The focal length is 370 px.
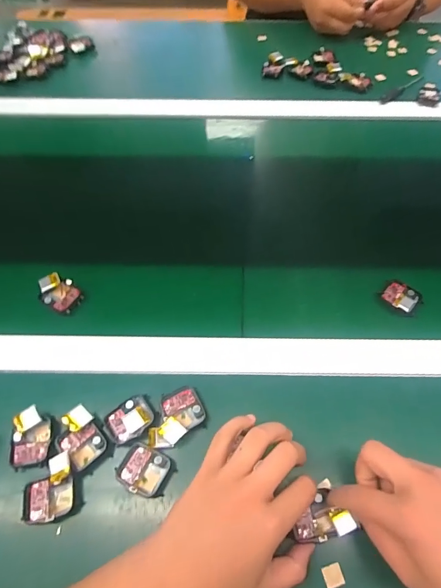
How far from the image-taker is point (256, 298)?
1.418 feet

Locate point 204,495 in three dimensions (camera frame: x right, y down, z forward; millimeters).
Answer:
(-10, 150, 266)

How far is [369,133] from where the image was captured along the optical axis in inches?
26.08

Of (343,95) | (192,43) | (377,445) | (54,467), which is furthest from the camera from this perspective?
(192,43)

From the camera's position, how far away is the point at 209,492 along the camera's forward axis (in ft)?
0.870

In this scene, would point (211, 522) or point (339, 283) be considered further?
point (339, 283)

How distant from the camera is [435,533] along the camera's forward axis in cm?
21.8

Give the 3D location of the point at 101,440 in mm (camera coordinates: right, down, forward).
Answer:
(-109, 140, 353)

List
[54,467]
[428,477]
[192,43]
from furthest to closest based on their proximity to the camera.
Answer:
[192,43], [54,467], [428,477]

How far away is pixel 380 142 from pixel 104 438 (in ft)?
2.185

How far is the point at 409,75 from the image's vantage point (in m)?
0.660

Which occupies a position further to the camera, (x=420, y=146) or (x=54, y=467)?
(x=420, y=146)

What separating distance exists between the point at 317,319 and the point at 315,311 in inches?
0.43

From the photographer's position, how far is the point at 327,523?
0.294 metres

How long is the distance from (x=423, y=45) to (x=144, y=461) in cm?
89.0

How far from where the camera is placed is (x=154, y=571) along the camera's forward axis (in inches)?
9.74

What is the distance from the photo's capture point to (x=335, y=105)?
0.633m

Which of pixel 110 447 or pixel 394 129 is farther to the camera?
pixel 394 129

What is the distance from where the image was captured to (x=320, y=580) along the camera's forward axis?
27.9 cm

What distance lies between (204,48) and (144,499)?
2.728 feet

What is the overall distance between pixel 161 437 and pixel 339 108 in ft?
1.953

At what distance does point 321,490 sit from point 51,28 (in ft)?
3.103

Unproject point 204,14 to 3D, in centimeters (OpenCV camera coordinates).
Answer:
(-5.8, -143.9, 203.2)
